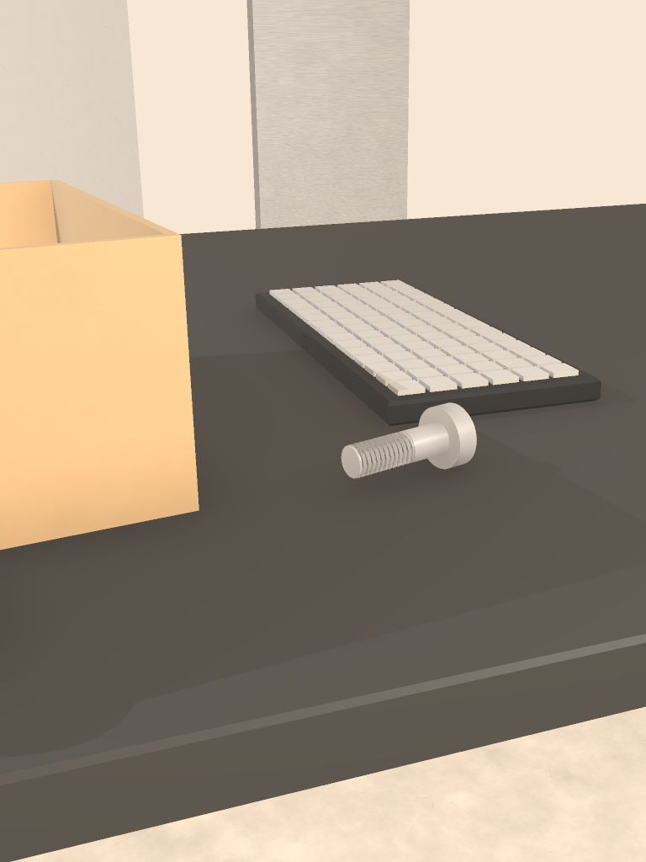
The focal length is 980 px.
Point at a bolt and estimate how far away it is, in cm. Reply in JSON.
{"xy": [429, 440], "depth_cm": 45.5}
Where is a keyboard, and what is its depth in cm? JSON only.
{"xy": [420, 352], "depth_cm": 60.5}
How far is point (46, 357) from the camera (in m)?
0.383
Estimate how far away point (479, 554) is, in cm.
38.8
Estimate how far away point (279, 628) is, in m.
0.338
